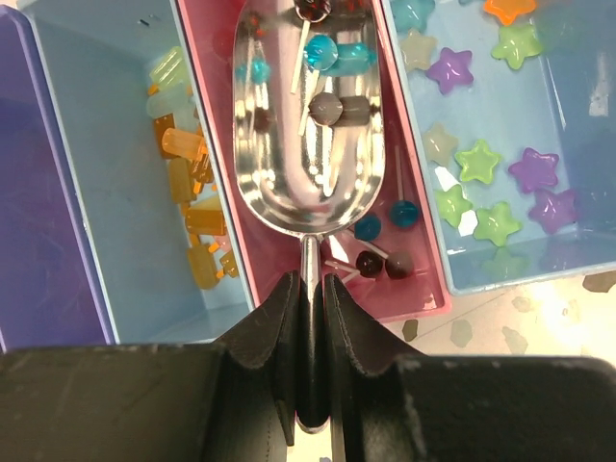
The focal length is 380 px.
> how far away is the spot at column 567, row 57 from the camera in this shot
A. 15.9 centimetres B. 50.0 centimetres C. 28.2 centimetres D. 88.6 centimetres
A
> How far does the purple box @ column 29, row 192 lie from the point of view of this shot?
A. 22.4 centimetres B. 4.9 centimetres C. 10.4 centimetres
A
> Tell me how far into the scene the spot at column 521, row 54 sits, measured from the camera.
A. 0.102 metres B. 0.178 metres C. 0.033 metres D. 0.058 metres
B
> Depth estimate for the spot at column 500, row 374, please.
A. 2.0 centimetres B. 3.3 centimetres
B
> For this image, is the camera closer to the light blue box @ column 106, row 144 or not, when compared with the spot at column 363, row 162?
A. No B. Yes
A
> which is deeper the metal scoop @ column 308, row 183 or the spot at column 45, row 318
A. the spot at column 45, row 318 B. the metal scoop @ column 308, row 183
A
